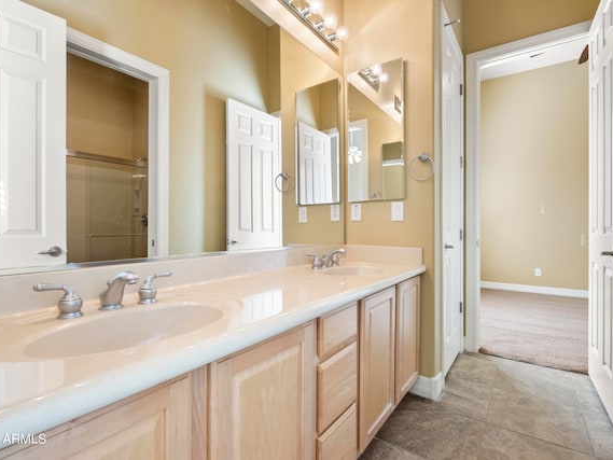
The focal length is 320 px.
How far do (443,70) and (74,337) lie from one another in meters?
2.22

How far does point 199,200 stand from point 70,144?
0.45 m

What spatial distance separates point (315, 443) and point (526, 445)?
1.13 m

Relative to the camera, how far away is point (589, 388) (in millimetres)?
1934

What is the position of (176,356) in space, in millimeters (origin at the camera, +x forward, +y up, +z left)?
(580, -228, 235)

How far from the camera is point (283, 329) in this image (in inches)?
32.7

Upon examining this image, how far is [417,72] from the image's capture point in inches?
75.3

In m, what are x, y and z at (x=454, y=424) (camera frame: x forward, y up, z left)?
(1.61, -1.00, -0.76)

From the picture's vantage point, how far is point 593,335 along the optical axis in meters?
1.92

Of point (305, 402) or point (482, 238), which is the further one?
point (482, 238)

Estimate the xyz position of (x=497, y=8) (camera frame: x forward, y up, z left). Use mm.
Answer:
(2428, 1724, -1484)

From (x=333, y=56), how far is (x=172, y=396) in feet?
7.27

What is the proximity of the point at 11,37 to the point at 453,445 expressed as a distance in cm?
218

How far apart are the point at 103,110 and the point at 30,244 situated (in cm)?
45

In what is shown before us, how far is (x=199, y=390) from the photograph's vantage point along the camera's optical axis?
0.67 meters

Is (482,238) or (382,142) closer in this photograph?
(382,142)

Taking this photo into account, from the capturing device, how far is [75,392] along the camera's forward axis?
457 millimetres

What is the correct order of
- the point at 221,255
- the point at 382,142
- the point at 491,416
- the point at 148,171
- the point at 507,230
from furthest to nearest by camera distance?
1. the point at 507,230
2. the point at 382,142
3. the point at 491,416
4. the point at 221,255
5. the point at 148,171

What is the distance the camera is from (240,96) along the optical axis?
1451mm

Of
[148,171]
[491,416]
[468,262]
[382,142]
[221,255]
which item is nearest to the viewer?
[148,171]

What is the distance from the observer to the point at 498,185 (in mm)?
4760

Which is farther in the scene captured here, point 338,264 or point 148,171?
point 338,264

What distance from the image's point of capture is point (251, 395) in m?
0.78
